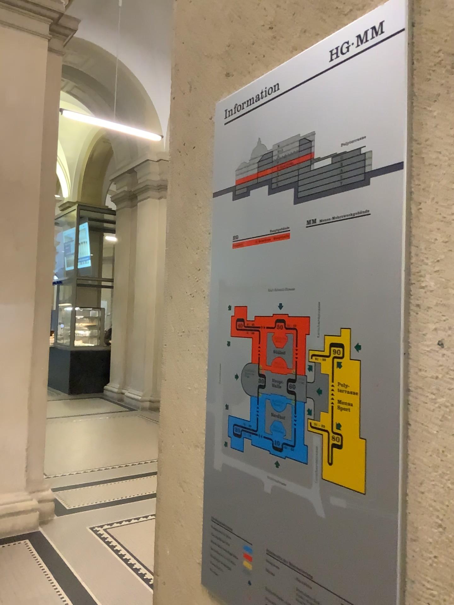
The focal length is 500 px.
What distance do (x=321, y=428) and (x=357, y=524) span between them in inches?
5.0

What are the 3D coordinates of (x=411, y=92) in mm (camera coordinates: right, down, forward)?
(229, -252, 624)

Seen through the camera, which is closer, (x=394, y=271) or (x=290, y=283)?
(x=394, y=271)

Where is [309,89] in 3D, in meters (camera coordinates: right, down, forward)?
(0.13, -0.31, 0.76)

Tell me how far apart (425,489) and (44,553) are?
11.8 ft

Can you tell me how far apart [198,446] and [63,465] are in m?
4.29

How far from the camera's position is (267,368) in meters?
0.81

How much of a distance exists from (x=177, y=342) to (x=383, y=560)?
0.58m

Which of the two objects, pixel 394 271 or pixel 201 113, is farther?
pixel 201 113

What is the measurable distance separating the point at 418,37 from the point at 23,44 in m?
4.23

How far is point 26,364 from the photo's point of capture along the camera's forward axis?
3.95 metres

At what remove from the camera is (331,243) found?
71 cm

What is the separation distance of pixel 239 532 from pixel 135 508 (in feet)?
12.5

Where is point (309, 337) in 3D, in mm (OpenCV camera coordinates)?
(121, 61, 730)

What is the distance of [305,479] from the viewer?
0.72m

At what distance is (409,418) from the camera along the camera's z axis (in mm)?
605

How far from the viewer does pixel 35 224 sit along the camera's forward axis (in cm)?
400

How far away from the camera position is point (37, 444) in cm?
409

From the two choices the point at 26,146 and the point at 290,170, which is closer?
the point at 290,170

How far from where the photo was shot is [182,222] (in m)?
1.08

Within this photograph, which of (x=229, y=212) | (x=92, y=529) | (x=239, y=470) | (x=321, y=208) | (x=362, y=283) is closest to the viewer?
(x=362, y=283)

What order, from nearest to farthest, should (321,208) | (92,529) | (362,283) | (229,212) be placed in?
(362,283) < (321,208) < (229,212) < (92,529)

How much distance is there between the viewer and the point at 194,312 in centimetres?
101
